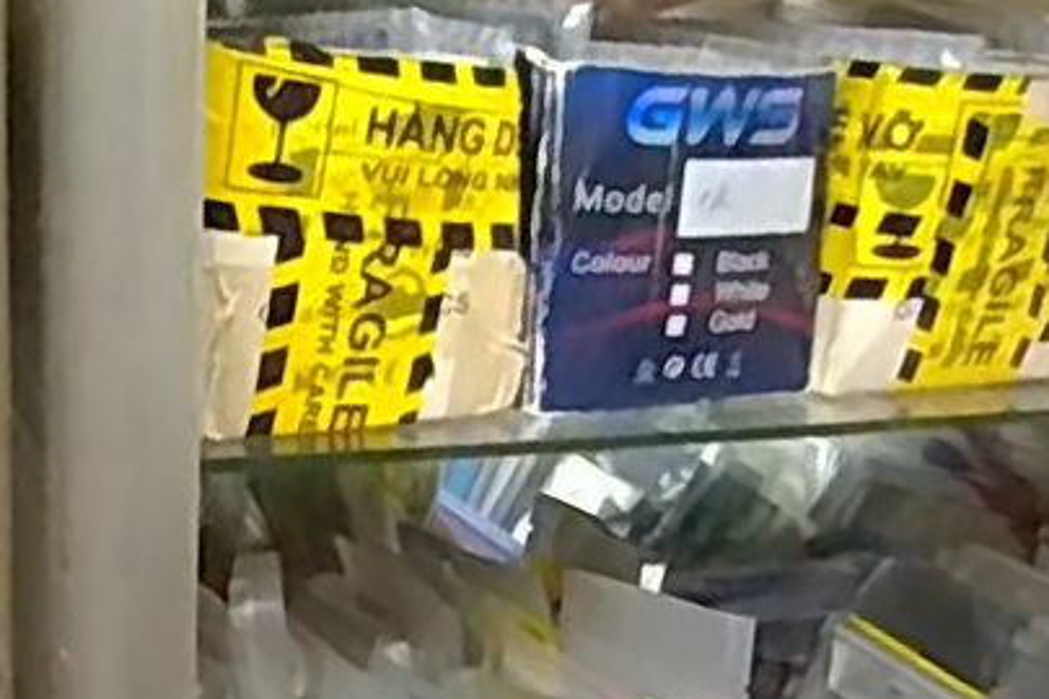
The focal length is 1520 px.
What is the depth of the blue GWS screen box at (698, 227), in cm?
41.0
